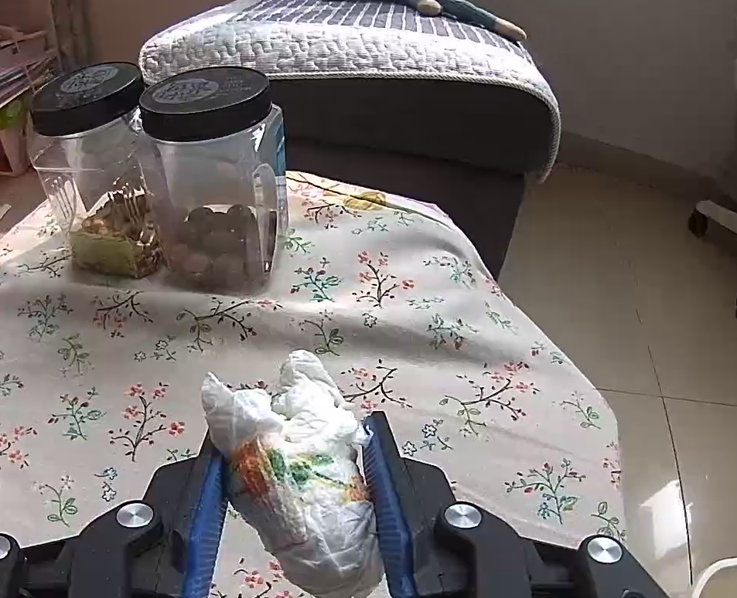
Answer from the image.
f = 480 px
**Question:** Estimate how far from the lens the spot at pixel x=417, y=531 is.
**Answer:** The spot at pixel x=417, y=531 sits about 8 cm away.

**Question:** Depth comparison between the crumpled white wrapper at x=302, y=463 and the spot at pixel x=540, y=519: which is farther?
**Answer:** The spot at pixel x=540, y=519 is deeper.

**Question:** Depth reading at the spot at pixel x=495, y=178?
**Answer:** I'd say 61 cm.

**Question:** At what distance from the camera does the spot at pixel x=233, y=568 appear?
**Answer:** Its depth is about 22 cm.

**Question:** How distant is the spot at pixel x=14, y=141 from the crumpled white wrapper at x=302, y=463?
**Answer:** Just about 129 cm.

**Question:** What distance is the spot at pixel x=508, y=321 from the camera at?
**Answer:** About 42 cm from the camera.

**Question:** How far does the spot at pixel x=14, y=141 lie from the point of view of this shot?
**Answer:** Somewhere near 93 cm.

